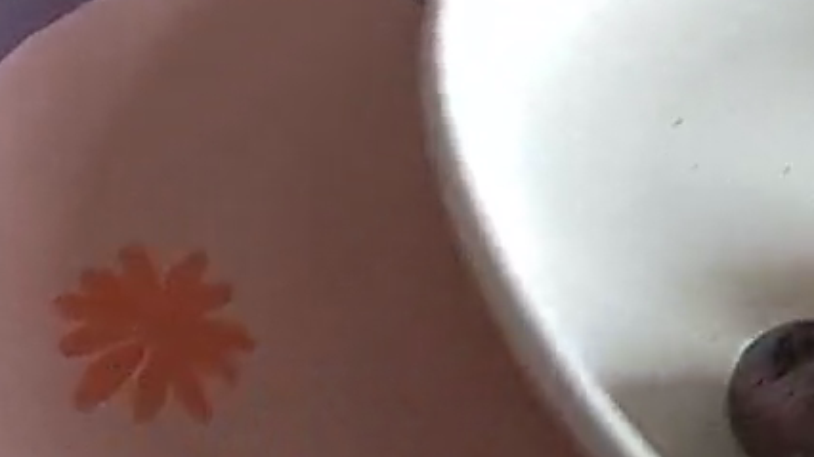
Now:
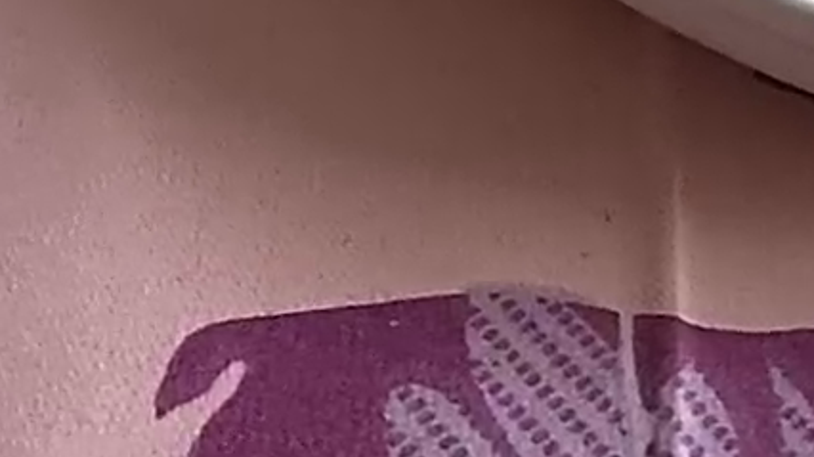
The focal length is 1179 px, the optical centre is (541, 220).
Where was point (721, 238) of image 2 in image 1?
out of view
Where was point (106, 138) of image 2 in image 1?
out of view
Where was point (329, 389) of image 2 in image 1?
out of view
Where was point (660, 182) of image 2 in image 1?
out of view
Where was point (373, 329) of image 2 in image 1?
out of view
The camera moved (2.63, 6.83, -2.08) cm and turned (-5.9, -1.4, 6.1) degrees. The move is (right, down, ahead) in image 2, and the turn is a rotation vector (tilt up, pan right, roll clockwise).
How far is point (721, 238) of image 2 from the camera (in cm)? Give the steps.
In image 1: out of view, so can't triangulate
Depth by eye ≈ 16.9 cm
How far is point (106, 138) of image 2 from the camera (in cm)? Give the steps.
In image 1: out of view, so can't triangulate
Depth by eye ≈ 16.4 cm
